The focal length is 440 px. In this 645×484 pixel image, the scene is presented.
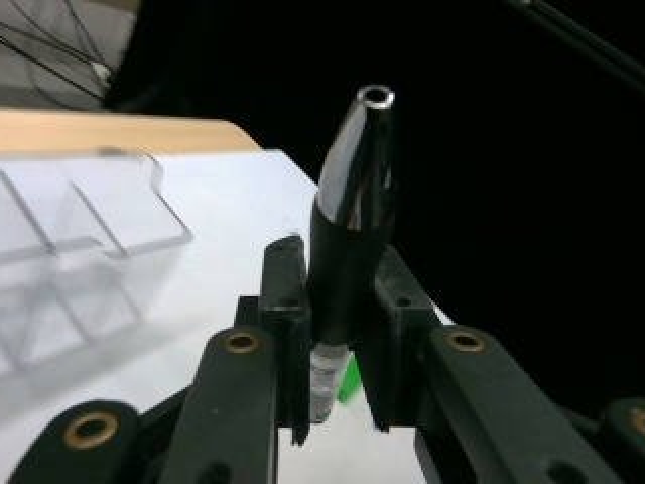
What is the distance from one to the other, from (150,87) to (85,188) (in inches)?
50.24

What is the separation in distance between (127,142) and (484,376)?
19.44 inches

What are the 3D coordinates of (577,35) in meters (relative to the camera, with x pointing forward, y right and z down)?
(0.873, 0.488, -0.398)

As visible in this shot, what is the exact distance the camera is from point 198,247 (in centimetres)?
38.4

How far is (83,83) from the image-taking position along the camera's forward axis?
1.692 metres

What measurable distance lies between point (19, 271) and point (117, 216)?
8.8 cm

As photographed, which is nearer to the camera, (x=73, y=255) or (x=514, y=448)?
(x=514, y=448)

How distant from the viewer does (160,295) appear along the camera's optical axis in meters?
0.320

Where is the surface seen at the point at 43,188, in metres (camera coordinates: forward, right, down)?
(0.218, -0.147, -0.028)

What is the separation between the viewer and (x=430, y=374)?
71mm

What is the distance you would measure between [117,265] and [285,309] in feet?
0.557

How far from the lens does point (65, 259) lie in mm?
183

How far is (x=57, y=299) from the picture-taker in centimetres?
20.2

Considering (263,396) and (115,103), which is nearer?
(263,396)

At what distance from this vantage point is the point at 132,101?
1403mm

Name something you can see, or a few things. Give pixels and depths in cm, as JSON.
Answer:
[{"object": "black pen", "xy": [351, 228], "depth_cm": 7.3}]

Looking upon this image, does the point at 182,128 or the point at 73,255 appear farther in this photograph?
the point at 182,128

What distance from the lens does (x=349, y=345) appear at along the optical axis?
3.85 inches
